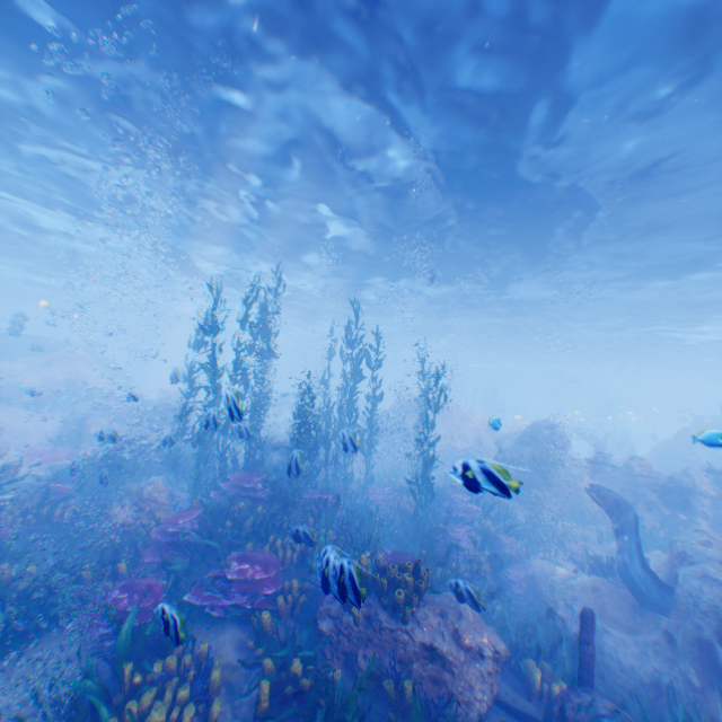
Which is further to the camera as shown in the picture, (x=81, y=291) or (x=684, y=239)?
(x=81, y=291)

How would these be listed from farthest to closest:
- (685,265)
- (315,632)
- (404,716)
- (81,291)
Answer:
(81,291), (685,265), (315,632), (404,716)

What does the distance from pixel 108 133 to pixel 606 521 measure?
23.7 meters

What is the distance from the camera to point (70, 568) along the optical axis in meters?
7.62

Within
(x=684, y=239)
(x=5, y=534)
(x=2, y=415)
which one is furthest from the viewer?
(x=2, y=415)

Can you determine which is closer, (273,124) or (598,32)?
(598,32)

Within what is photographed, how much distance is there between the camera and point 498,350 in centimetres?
4750

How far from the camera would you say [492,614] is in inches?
381

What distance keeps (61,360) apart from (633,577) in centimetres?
3544

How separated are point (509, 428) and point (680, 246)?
1544 centimetres

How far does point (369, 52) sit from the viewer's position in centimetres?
859

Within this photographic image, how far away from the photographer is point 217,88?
33.4 ft

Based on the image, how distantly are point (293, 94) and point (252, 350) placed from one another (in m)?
8.60

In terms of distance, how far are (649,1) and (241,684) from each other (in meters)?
13.9

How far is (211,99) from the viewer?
10.6 metres

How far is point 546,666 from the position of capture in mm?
6559

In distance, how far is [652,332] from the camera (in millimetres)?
30125

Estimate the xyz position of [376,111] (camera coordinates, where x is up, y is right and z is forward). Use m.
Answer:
(7.15, 0.44, 10.33)

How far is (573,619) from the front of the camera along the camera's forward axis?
7.97 m

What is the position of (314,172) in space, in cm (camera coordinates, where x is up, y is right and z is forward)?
(708, -175, 1353)

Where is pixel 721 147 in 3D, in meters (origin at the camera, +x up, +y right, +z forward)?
(6.03, 10.16, 10.18)

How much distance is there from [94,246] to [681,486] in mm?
35040
